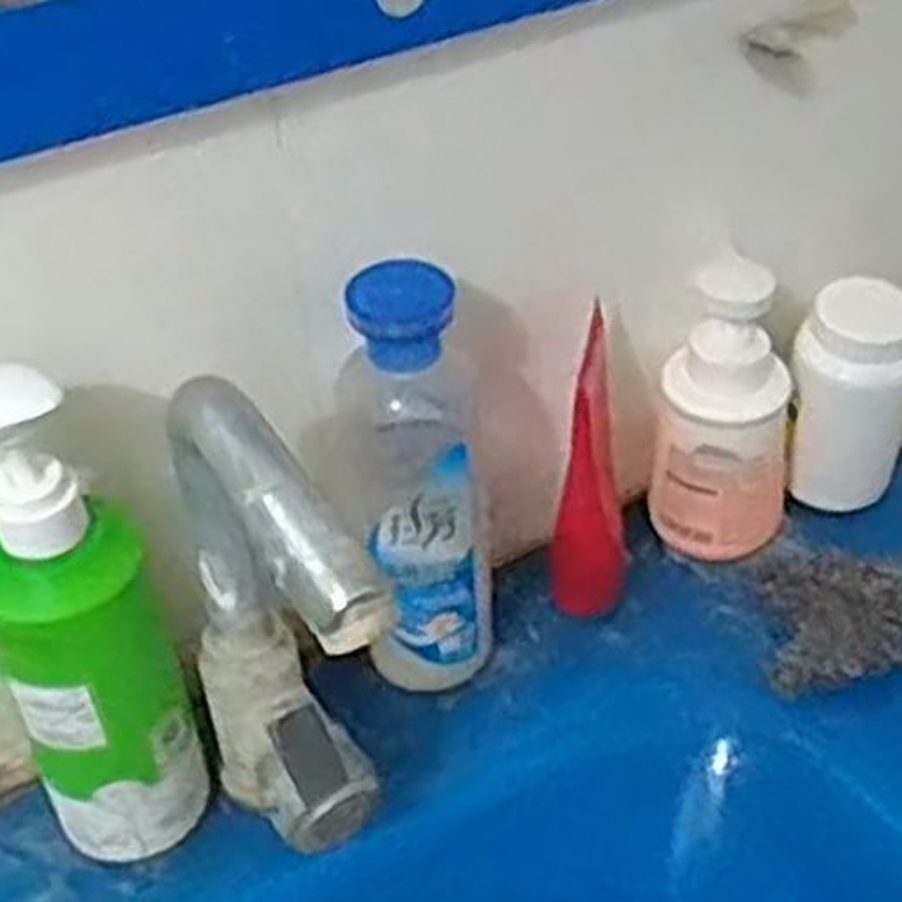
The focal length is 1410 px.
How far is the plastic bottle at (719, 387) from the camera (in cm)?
72.4
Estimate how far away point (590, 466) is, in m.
0.673
